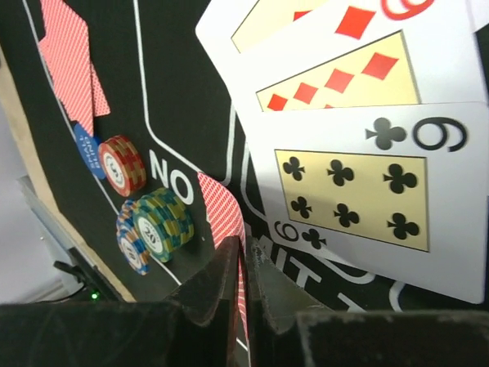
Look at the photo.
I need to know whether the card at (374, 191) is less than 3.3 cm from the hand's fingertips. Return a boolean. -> False
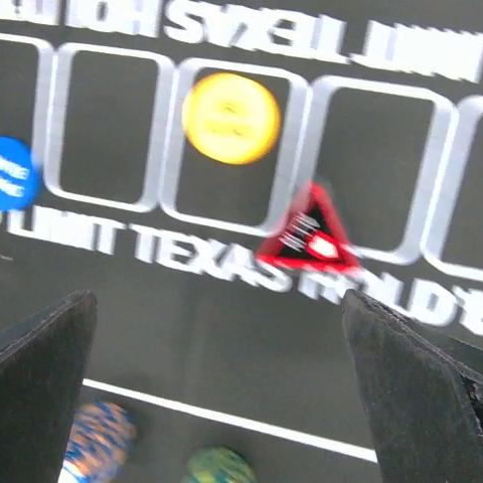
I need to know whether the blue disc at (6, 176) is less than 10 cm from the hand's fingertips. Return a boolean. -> False
